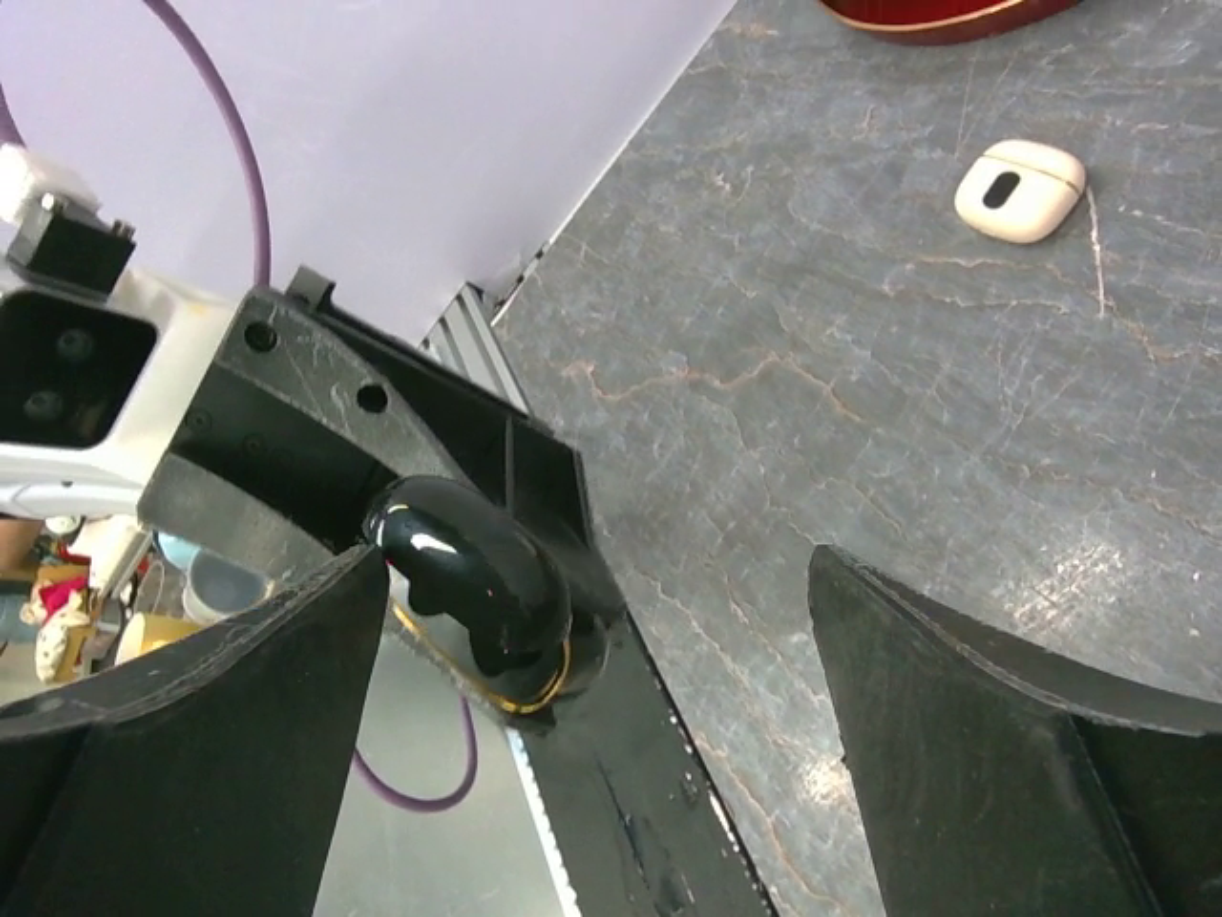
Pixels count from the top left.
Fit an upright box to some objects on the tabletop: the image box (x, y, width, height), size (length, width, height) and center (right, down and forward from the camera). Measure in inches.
white earbud case: [955, 139, 131, 106], [1.8, 1.8, 1.0], [7.8, -4.9, 14.1] in

